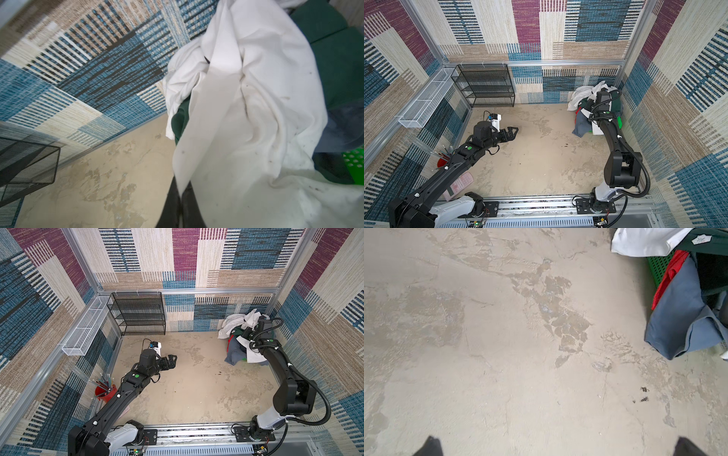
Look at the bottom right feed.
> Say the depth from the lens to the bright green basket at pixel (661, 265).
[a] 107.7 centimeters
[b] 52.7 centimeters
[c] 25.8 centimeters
b
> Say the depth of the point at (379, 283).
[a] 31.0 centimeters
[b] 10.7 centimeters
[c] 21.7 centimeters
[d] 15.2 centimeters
a
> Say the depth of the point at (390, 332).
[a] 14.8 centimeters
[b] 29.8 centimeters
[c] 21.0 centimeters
b
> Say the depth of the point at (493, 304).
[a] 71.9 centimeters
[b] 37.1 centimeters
b
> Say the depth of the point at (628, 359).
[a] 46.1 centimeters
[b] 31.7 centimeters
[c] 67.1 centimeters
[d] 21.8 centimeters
a
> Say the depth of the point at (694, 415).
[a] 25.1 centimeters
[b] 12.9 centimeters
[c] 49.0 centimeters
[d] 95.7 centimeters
c
